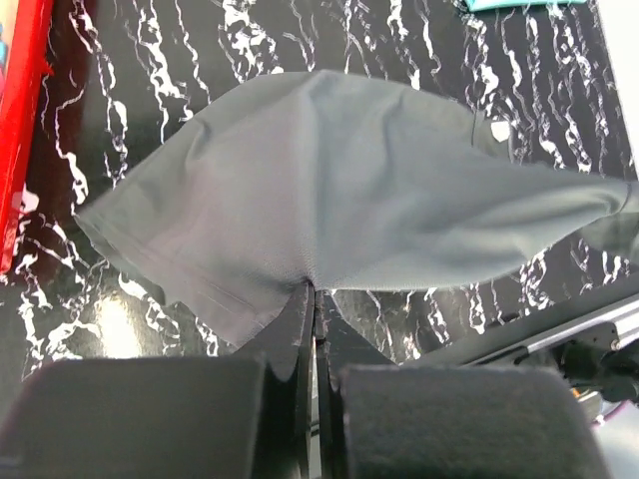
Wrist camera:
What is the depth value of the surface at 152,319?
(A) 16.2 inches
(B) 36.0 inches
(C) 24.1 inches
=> (A) 16.2 inches
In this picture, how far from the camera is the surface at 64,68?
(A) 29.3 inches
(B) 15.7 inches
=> (B) 15.7 inches
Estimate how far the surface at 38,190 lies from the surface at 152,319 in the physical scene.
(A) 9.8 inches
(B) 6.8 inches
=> (B) 6.8 inches
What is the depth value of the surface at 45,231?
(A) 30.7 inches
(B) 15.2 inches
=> (B) 15.2 inches
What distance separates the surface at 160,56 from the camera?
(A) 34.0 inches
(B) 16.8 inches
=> (B) 16.8 inches
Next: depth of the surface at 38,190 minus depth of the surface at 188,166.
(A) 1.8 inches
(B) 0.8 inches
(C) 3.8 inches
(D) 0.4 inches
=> (C) 3.8 inches
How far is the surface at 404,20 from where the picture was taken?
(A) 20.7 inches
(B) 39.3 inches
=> (A) 20.7 inches
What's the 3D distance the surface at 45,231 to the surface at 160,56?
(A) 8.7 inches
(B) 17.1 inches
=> (A) 8.7 inches
